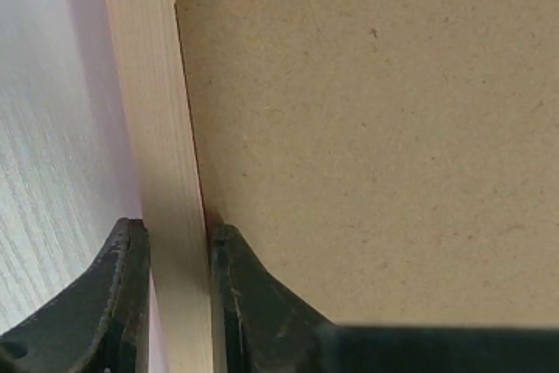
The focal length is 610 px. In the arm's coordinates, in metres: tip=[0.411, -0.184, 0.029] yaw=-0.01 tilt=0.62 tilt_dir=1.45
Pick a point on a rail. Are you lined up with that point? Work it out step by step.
Rail: at (179, 246)
Where the gripper would land if it went straight down: (180, 238)
Gap right in the picture ≈ -0.001 m
Gap up in the picture ≈ 0.000 m
Picture right, in the arm's axes = (cos(yaw), sin(yaw)) = (cos(-0.01), sin(-0.01)) = (1.000, -0.010)
Picture up, in the arm's axes = (-sin(yaw), cos(yaw)) = (0.010, 1.000)
Move = gap right × picture right + gap up × picture up = -0.001 × (1.000, -0.010) + 0.000 × (0.010, 1.000) = (-0.001, 0.000) m
New position = tip + move = (0.411, -0.184) + (-0.001, 0.000) = (0.410, -0.184) m
Length of the move = √((-0.001)² + 0.000²) = 0.001 m
Lined up (within 0.02 m)? 0.001 < 0.02, so yes
